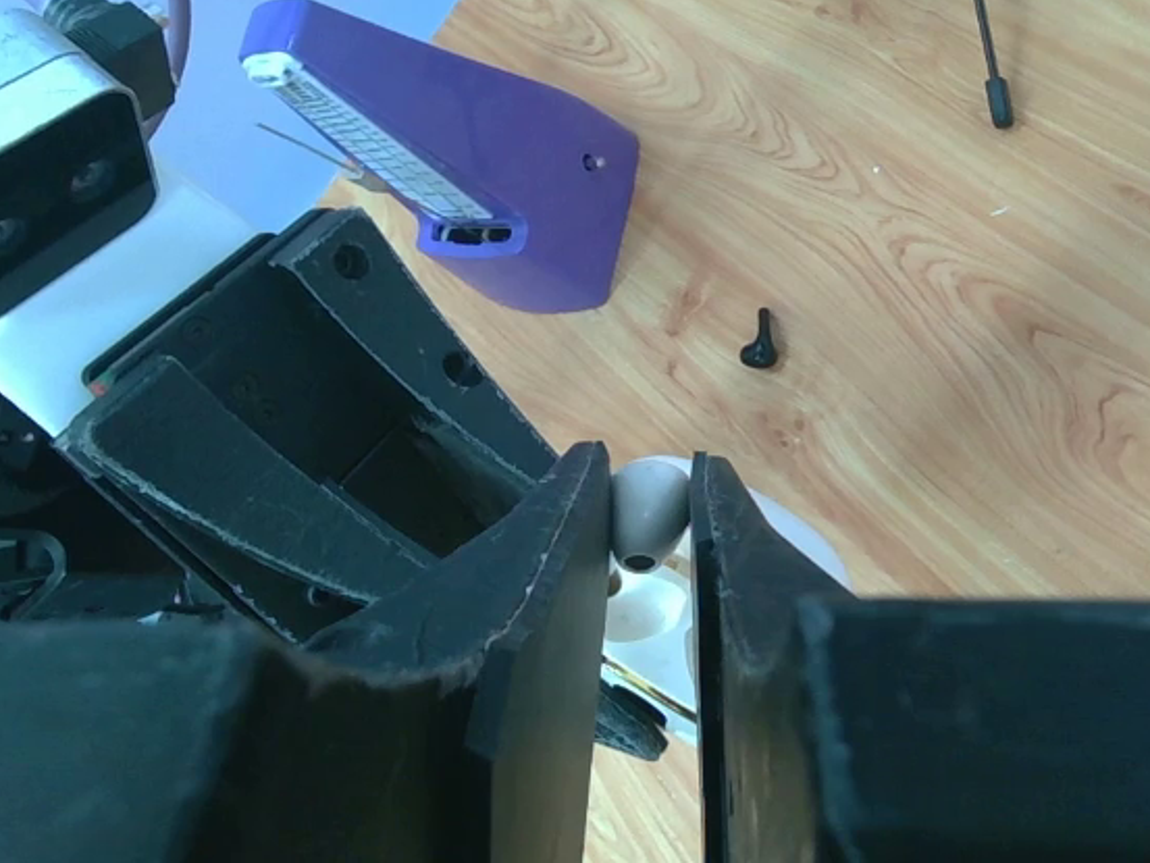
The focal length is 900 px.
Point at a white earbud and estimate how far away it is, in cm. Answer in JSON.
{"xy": [647, 487], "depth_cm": 14.1}
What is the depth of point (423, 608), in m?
0.082
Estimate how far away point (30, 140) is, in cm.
14.3
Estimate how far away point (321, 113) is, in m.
0.388
